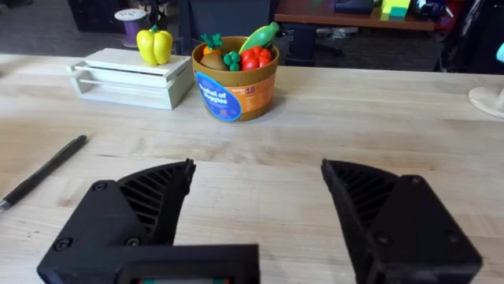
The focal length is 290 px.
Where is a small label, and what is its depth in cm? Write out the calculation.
Location: (221, 102)
Edges: (195, 76), (237, 118)
Apparent size = √((237 − 195)² + (118 − 76)²) = 59 px
Real size ≈ 9.1 cm
Distance from the camera = focal length × real size / apparent size = 290 × 9.1 / 59 = 44.7 cm
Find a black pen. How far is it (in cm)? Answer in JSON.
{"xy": [27, 185], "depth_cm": 35.9}
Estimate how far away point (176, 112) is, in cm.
49.4
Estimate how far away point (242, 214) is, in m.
0.34
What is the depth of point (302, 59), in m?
1.76
